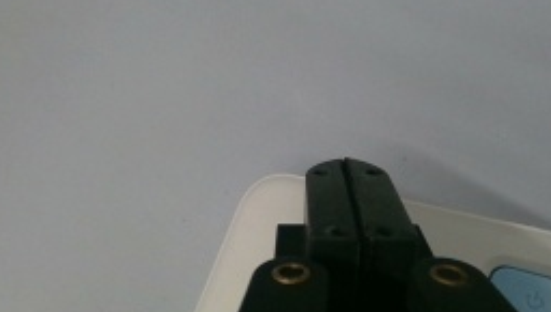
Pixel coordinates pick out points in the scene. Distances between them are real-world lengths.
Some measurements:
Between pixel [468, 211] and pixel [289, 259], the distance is three inches.
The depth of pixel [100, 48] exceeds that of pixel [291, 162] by three inches.
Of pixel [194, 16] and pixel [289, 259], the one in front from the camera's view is pixel [289, 259].
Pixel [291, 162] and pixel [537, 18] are four inches apart.
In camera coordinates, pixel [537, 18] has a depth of six inches.
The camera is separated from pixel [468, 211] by five inches.
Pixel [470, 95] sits six inches from the camera.
